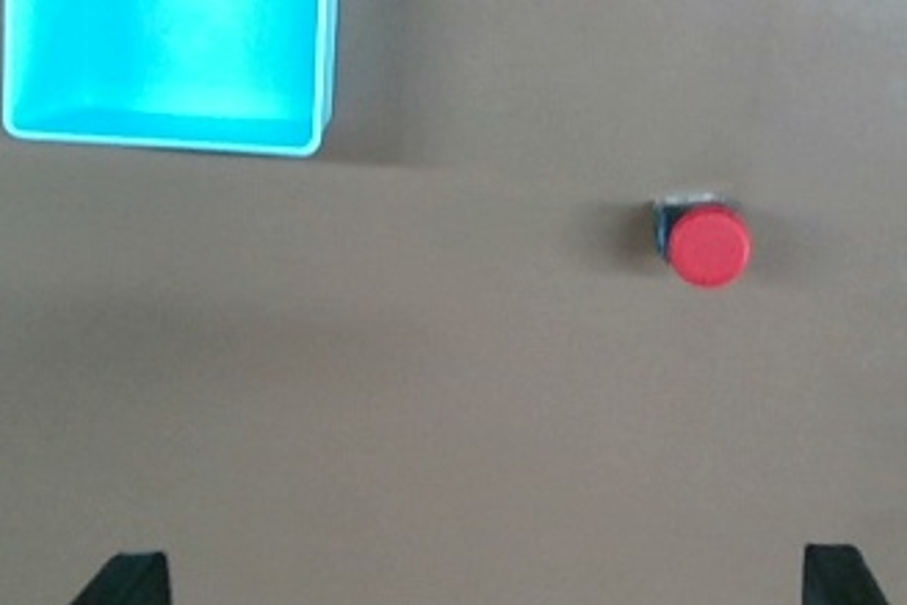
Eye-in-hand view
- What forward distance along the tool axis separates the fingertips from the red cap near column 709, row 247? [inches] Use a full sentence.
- To be level with the red cap near column 709, row 247, the gripper must still advance 13.5 inches.
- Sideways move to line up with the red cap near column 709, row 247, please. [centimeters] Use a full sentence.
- In the left-right direction, the red cap near column 709, row 247 is displaced from the claw by 7.9 centimeters right.
